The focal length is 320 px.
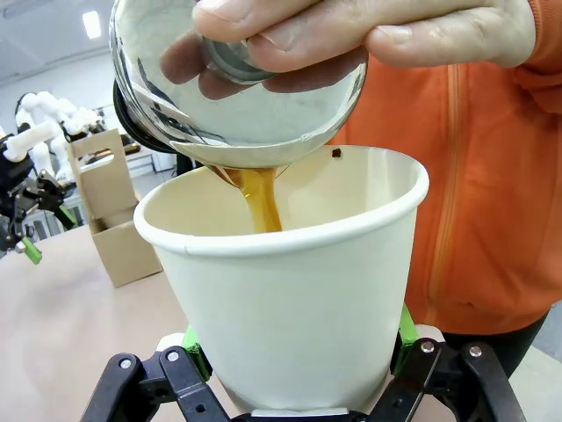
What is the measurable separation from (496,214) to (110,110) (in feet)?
20.873

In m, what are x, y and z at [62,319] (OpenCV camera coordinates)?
(-0.312, 0.144, 0.368)

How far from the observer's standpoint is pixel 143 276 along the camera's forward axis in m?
0.460

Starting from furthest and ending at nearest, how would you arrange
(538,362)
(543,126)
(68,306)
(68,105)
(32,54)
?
(32,54), (68,105), (538,362), (68,306), (543,126)

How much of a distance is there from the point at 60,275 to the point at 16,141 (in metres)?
0.309

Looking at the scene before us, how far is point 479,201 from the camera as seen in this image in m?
0.236

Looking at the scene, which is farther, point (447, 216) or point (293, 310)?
point (447, 216)

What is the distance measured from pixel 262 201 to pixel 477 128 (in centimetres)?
21.1

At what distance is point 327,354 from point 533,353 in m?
1.584

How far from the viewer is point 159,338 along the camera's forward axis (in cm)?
32.7

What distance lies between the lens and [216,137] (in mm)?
90

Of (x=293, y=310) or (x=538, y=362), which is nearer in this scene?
(x=293, y=310)

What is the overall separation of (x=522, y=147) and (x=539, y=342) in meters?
1.504

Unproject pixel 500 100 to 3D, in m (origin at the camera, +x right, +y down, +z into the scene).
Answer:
(0.176, -0.094, 0.202)

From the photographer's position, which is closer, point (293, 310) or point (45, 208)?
point (293, 310)

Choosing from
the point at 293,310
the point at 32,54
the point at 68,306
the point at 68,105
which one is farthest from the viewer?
the point at 32,54

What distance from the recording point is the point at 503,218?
22.8cm

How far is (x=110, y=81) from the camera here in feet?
16.528

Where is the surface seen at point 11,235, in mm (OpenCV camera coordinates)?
(-359, 22, 319)

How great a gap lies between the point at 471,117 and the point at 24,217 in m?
0.537

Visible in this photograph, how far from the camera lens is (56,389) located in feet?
0.816

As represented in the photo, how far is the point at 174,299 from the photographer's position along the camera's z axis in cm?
39.9

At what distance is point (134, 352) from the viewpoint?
30.7 centimetres
